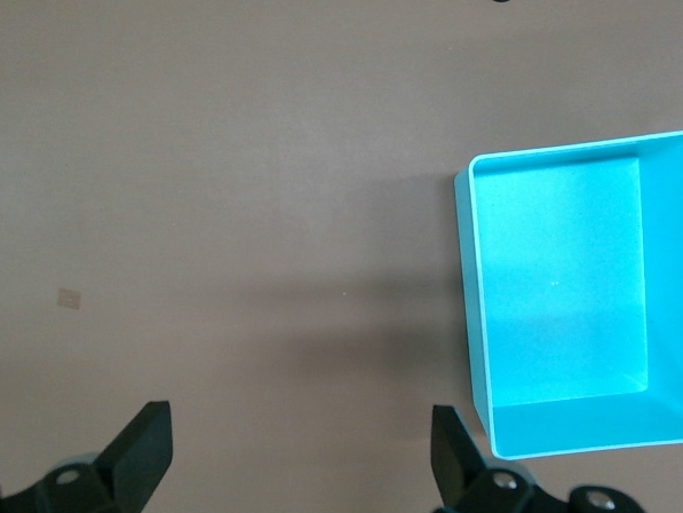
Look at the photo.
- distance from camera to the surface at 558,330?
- 21.6 inches
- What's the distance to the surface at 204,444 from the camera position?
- 22.6 inches
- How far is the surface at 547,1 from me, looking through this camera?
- 20.2 inches
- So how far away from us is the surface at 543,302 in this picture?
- 21.5 inches
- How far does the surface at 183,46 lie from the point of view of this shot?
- 20.5 inches
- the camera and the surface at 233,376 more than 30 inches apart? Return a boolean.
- False
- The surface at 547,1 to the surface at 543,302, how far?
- 14.0 inches
